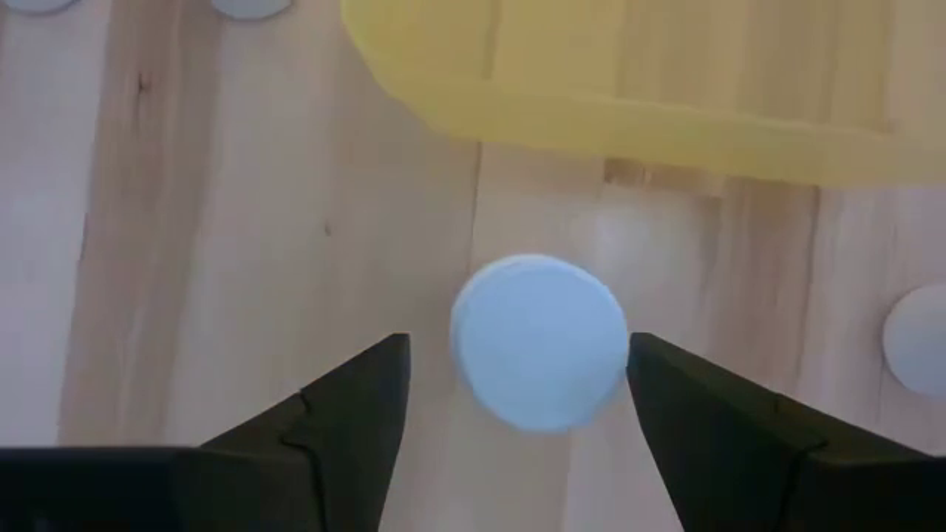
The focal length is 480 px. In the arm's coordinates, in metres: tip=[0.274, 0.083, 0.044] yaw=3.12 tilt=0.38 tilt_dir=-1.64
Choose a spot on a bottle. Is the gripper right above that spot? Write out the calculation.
Bottle: pixel (538, 343)
Where the gripper would land: (522, 351)
Error right in the picture ~ 0.002 m
Error up in the picture ~ 0.003 m
Picture right, in the arm's axes = (cos(yaw), sin(yaw)) = (cos(3.12), sin(3.12)) = (-1.000, 0.022)
Picture up, in the arm's axes = (-sin(yaw), cos(yaw)) = (-0.022, -1.000)
Move = error right * picture right + error up * picture up = 0.002 * (-1.000, 0.022) + 0.003 * (-0.022, -1.000) = (-0.002, -0.003) m
New position = tip + move = (0.274, 0.083) + (-0.002, -0.003) = (0.272, 0.080) m
Length of the move = sqrt((-0.002)**2 + (-0.003)**2) = 0.004 m
Lined up (within 0.02 m)? 0.004 < 0.02, so yes
